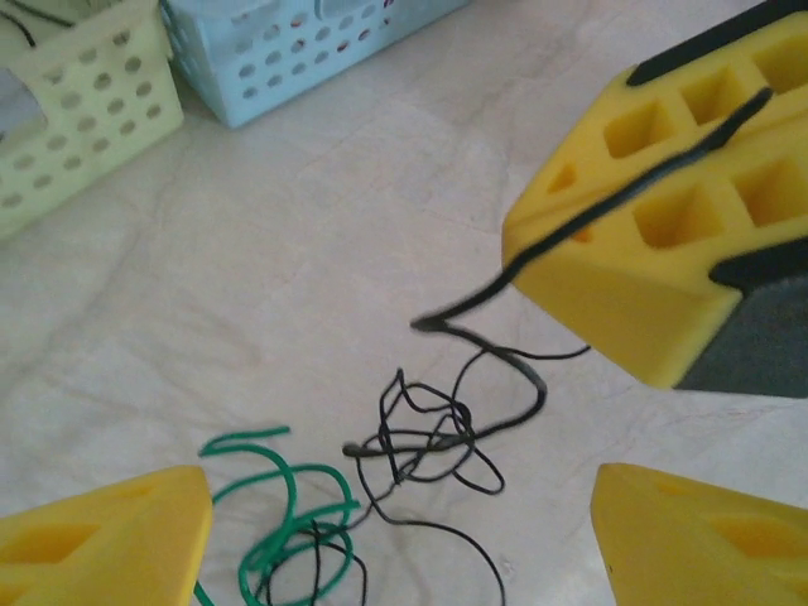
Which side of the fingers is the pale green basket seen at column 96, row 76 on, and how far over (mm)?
left: 120

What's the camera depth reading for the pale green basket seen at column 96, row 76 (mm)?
196

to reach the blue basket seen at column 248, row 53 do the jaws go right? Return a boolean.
false

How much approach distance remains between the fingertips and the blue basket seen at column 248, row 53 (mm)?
179

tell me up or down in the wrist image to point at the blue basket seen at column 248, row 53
up

